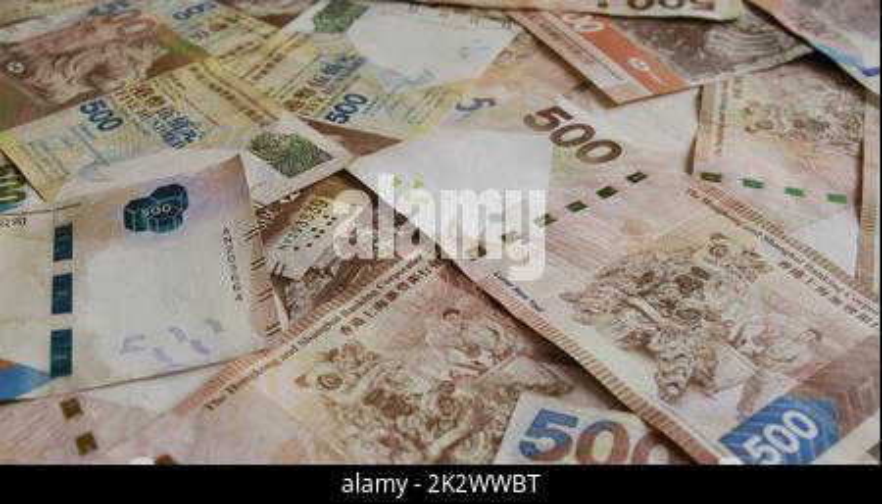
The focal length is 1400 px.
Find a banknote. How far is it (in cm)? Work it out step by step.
Pixel: (373, 375)
Opposite edges: (102, 457), (541, 340)
Apparent size = √((541 − 102)² + (457 − 340)²) = 454 px
True size ≈ 9.5 cm
Distance from the camera = focal length × true size ÷ apparent size = 1400 × 9.5 ÷ 454 = 29.3 cm
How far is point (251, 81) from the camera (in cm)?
37.5
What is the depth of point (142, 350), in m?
0.296
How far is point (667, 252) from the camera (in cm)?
31.9
